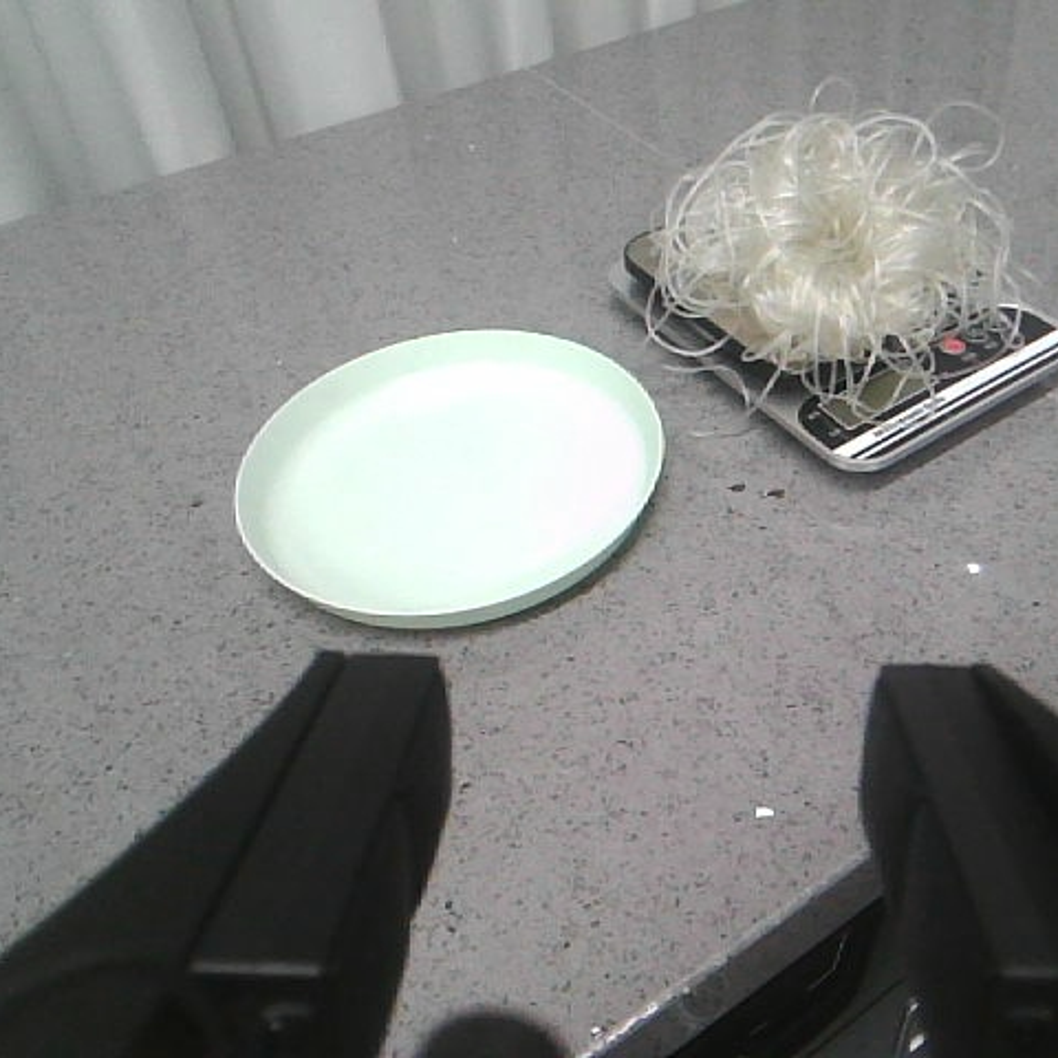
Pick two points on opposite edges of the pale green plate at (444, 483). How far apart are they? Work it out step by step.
Actual size ≈ 17.8 cm
Opposite edges: (239, 479), (655, 479)
Apparent size = 655 − 239 = 416 px
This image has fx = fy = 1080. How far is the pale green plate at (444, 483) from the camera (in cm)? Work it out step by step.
Distance from the camera = focal length × actual size / apparent size = 1080 × 17.8 / 416 = 46.2 cm
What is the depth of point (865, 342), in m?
0.463
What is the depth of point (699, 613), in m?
0.422
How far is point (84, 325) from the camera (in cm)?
60.0
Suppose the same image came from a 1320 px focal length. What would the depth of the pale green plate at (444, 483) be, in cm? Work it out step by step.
Distance from the camera = focal length × actual size / apparent size = 1320 × 17.8 / 416 = 56.5 cm
